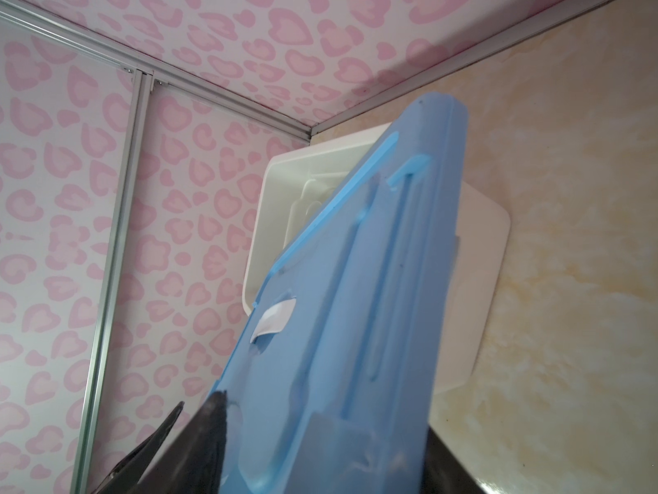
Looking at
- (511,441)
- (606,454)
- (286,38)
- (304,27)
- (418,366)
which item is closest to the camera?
(418,366)

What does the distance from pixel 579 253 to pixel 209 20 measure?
0.56 m

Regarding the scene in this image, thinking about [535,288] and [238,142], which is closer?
[535,288]

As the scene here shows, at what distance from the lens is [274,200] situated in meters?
0.47

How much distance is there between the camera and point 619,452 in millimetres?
219

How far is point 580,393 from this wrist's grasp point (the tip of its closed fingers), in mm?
262

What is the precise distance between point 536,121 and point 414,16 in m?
0.19

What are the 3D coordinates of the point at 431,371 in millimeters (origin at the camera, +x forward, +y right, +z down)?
(68, 24, 28)

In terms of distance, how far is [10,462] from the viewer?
1.722 feet

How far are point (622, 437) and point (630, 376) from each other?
0.04 meters

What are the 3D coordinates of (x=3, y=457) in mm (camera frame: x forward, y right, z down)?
(518, -687, 414)

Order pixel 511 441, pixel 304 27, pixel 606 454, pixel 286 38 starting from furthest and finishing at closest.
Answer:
pixel 286 38 > pixel 304 27 > pixel 511 441 > pixel 606 454

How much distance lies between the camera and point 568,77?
0.28 metres

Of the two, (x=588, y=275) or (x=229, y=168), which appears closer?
(x=588, y=275)

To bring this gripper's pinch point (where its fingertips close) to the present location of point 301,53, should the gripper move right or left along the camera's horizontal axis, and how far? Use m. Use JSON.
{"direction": "left", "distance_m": 0.039}

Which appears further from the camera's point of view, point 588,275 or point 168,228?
point 168,228

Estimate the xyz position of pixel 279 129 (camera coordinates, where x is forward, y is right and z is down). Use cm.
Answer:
(74.1, -13.8, -29.7)

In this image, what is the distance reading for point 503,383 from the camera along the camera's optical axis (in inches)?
11.31

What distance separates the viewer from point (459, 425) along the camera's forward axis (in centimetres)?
31.5

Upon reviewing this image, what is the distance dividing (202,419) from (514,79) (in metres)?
0.40

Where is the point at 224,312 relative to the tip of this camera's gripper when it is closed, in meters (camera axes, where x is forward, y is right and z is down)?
(0.642, -0.280, 0.118)

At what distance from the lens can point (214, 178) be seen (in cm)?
67.8

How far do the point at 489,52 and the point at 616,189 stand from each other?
21.9 cm

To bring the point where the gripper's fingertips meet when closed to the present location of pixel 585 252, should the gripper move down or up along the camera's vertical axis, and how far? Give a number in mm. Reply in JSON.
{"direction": "up", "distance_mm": 46}

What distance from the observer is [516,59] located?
32.4 cm

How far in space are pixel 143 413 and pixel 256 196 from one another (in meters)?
0.59

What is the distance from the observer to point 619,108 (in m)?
0.25
